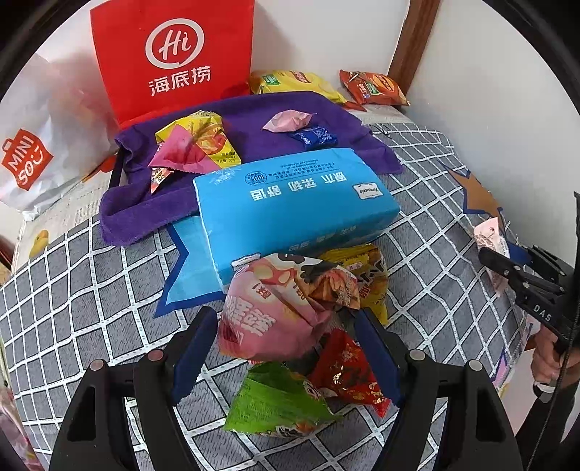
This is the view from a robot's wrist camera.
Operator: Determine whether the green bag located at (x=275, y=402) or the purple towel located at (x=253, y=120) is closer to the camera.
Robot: green bag
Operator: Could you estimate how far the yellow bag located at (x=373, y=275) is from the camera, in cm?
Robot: 14.2
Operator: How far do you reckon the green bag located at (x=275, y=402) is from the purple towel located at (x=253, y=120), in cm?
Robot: 35.3
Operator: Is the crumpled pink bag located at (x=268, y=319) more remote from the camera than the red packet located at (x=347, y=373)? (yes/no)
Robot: No.
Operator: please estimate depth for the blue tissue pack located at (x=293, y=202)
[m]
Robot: 0.153
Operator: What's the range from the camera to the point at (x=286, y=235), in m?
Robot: 0.143
